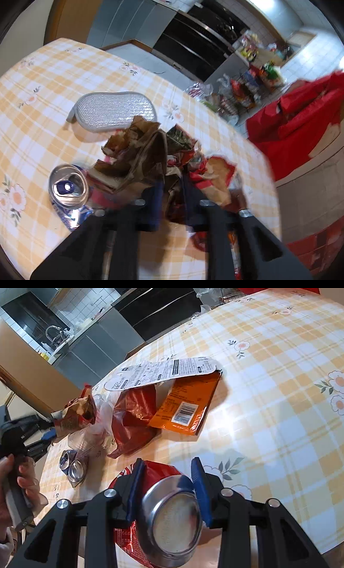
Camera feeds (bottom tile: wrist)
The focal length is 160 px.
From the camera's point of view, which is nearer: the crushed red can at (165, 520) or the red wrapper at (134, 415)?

crushed red can

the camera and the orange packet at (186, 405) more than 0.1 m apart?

Yes

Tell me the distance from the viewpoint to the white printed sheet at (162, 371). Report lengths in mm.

231

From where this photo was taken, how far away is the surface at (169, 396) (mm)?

236

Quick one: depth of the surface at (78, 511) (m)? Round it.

0.07

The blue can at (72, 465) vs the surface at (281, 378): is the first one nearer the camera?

No

